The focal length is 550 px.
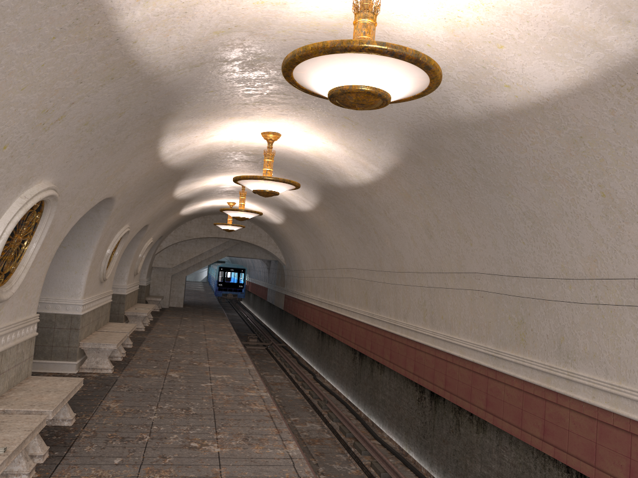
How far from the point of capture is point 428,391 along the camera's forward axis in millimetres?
9007

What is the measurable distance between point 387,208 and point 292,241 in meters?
10.1

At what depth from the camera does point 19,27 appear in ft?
9.53

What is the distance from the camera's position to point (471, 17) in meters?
3.93

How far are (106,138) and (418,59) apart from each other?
3.69m

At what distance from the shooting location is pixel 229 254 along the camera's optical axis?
24.7 meters

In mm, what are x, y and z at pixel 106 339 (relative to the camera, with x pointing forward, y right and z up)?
(9869, -3800, -1797)

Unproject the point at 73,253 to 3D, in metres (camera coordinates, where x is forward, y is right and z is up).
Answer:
(9.20, -4.09, -0.23)

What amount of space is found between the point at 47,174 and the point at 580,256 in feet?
16.4

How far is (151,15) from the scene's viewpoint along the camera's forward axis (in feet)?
12.1

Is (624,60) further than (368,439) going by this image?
No

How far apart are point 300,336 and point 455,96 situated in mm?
15639

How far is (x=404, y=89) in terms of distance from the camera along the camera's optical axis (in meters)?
3.40

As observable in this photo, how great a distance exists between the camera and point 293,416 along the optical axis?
11.9 m

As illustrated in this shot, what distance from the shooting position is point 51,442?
579cm

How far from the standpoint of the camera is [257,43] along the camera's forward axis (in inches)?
188

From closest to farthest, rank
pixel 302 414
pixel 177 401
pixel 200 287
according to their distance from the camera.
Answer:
pixel 177 401 → pixel 302 414 → pixel 200 287

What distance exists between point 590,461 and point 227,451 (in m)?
3.63

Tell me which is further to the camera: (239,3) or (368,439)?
(368,439)

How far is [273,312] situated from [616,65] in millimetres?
24368

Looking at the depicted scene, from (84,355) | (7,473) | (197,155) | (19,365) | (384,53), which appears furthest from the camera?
(84,355)

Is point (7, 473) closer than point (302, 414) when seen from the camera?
Yes

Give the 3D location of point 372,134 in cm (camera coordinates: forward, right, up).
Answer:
(703, 68, 133)
